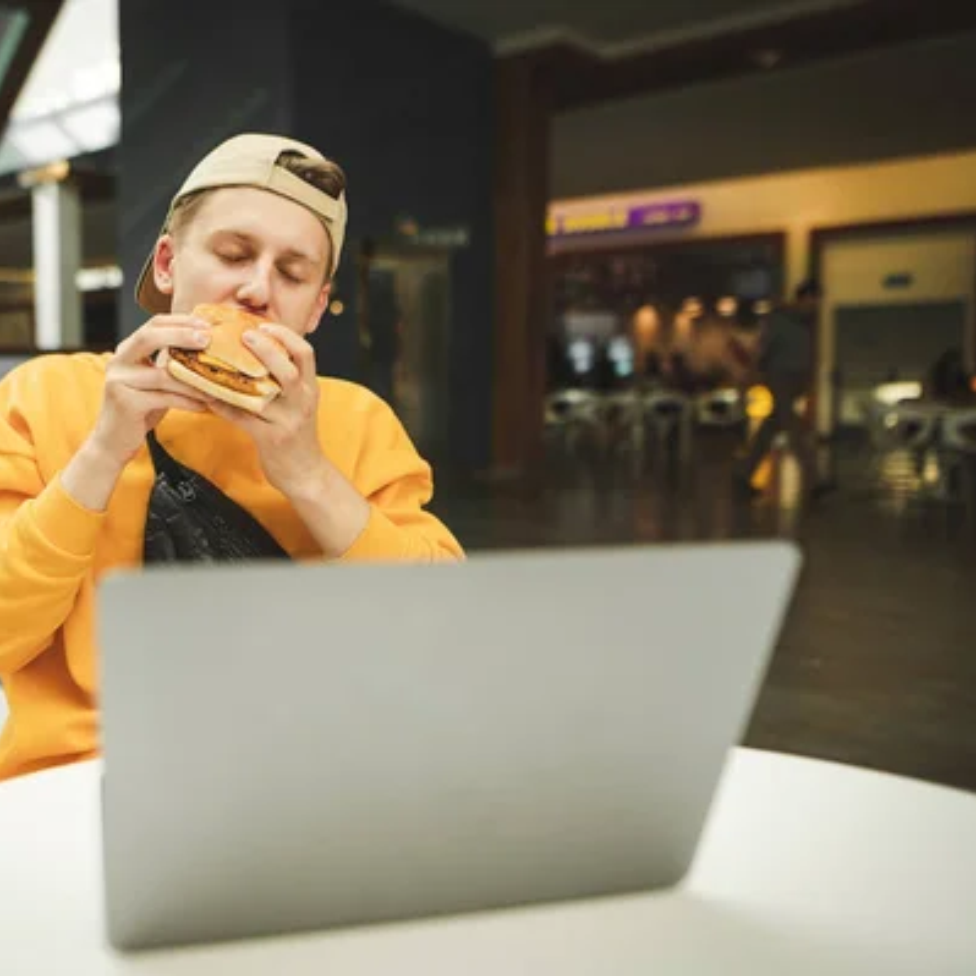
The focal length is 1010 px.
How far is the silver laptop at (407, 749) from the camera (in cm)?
49.0
